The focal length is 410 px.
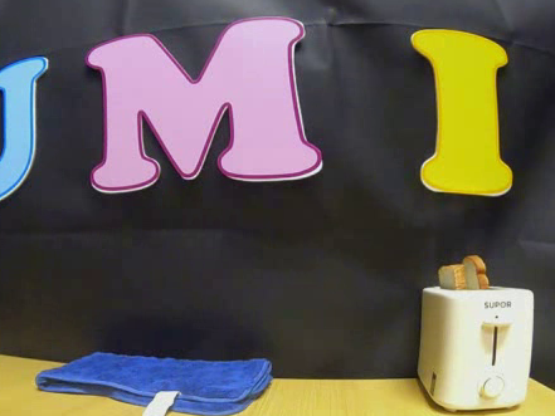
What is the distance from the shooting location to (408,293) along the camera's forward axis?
23.53 inches

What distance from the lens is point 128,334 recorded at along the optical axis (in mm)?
660

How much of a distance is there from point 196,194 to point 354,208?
249 millimetres

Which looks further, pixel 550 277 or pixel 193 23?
pixel 193 23

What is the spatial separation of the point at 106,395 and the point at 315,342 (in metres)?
0.348

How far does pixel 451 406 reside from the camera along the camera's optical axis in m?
0.392

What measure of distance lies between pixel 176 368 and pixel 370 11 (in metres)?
0.765

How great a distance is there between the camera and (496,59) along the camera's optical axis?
1.812 ft

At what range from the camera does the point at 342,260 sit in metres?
0.613

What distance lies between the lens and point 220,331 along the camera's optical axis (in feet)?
2.094

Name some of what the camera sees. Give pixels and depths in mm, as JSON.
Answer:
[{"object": "folded blue cloth", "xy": [156, 381], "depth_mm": 536}, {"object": "white toaster", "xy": [475, 346], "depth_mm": 388}]

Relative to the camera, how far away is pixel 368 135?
604mm

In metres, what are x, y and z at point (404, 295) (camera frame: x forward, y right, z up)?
(0.599, 0.203, -0.146)

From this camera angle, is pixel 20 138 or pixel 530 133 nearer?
pixel 530 133

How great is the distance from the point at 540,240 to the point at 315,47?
1.620 feet

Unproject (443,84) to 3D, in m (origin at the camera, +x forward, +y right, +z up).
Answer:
(0.573, 0.264, 0.229)

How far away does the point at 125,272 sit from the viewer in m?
0.660

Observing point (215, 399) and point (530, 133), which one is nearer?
point (215, 399)
